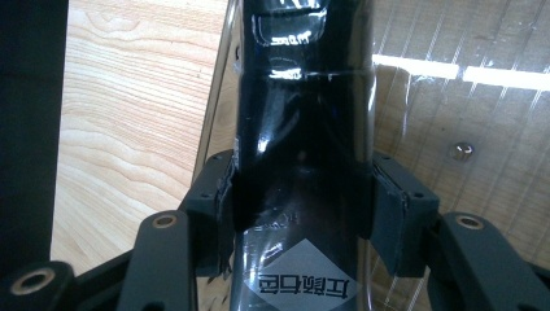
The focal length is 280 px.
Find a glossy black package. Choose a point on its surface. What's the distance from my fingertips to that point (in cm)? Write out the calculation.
Where the fingertips would meet: at (296, 171), depth ~ 11.2 cm
Glossy black package: at (304, 139), depth ~ 7.6 cm
Ahead = object depth - fingertip depth = 7.6 - 11.2 = -3.6 cm
Right of the fingertips ~ -0.1 cm
Down from the fingertips ~ -1.1 cm
Distance = sqrt(ahead**2 + right**2 + down**2) = sqrt((-3.6)**2 + (-0.1)**2 + (-1.1)**2) = 3.8 cm
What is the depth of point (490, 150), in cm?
11.5
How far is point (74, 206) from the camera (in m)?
0.29
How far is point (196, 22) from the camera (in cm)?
18.6
